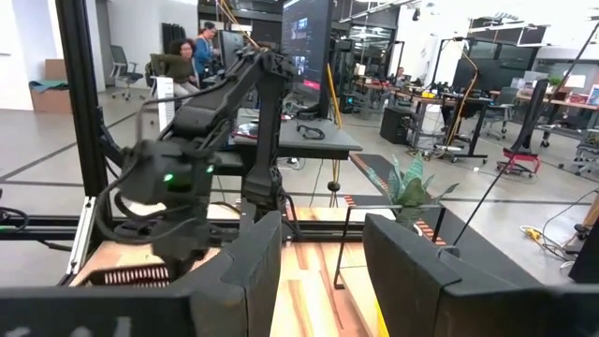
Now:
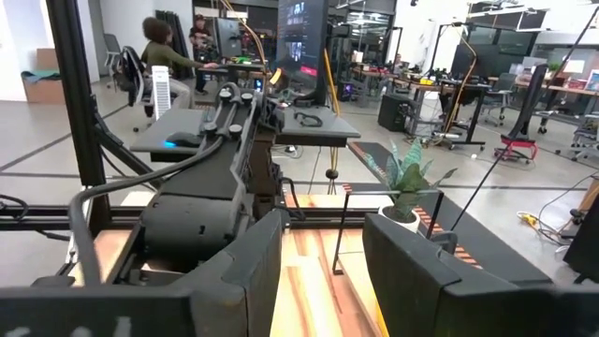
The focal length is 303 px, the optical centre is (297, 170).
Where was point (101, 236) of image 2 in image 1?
[103, 247]
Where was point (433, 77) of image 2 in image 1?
[435, 90]
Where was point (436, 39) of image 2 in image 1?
[438, 53]
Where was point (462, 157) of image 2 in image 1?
[465, 170]
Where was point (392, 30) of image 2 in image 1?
[394, 44]
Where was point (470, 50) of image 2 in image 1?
[471, 64]
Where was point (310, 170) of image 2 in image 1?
[312, 182]
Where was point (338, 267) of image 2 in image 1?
[339, 281]
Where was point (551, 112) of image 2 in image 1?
[553, 126]
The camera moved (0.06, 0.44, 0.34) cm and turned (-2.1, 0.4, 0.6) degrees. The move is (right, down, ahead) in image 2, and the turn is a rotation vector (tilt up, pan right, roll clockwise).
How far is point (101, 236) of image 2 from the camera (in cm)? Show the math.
Same point in image 1: (103, 247)
Lens distortion: small
Corrected for the turn = (103, 247) rotated by (2.1, -0.4, -0.6) degrees = (102, 238)
Shift in y = 238 - 236 = 2 px, too small to triangulate
Depth by eye ~ 63.9 cm
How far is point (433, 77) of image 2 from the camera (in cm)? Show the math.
Same point in image 1: (435, 90)
Lens distortion: small
Corrected for the turn = (435, 90) rotated by (2.1, -0.4, -0.6) degrees = (433, 77)
Shift in x = 433 - 433 = 0 px, too small to triangulate
Depth by eye ~ 442.2 cm
